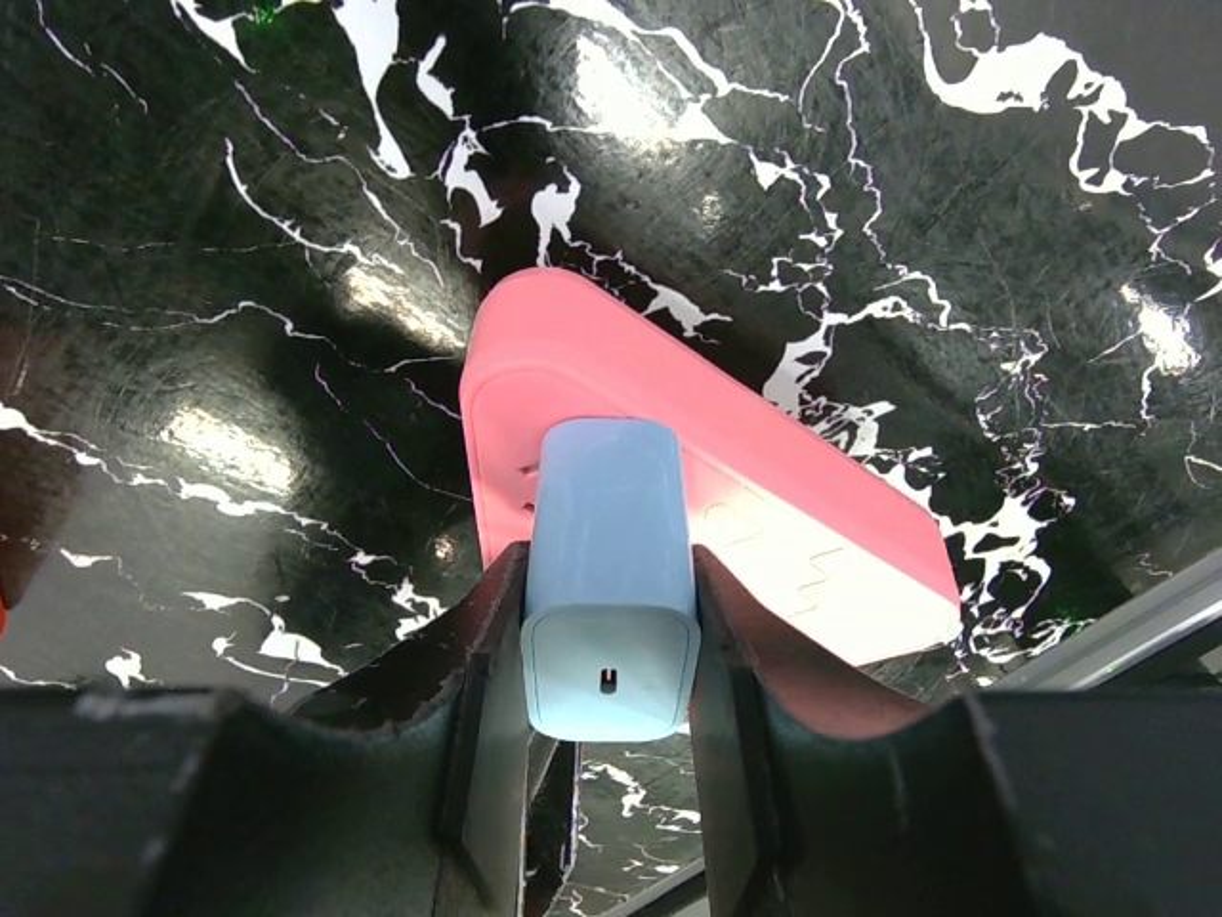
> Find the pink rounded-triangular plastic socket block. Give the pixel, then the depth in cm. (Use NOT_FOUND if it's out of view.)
(802, 507), 15.5 centimetres
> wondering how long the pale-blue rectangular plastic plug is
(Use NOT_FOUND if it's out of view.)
Around 5.8 centimetres long.
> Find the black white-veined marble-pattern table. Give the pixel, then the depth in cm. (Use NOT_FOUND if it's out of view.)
(230, 287), 15.9 centimetres
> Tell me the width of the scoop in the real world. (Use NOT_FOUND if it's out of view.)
NOT_FOUND
